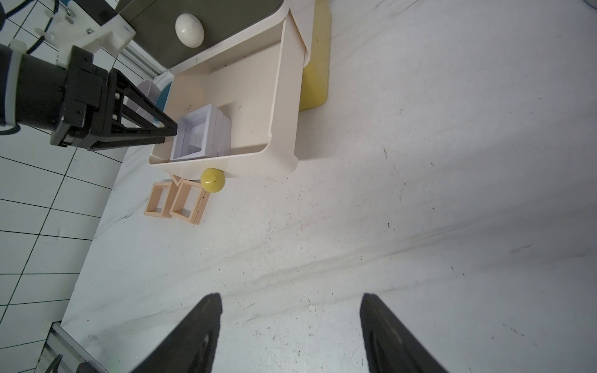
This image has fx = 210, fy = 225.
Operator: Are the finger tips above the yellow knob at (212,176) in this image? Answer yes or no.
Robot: No.
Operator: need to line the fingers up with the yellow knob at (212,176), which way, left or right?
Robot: Left.
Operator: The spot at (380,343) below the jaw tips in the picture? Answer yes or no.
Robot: Yes.
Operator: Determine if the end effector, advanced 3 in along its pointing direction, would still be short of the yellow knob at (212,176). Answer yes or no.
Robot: Yes.
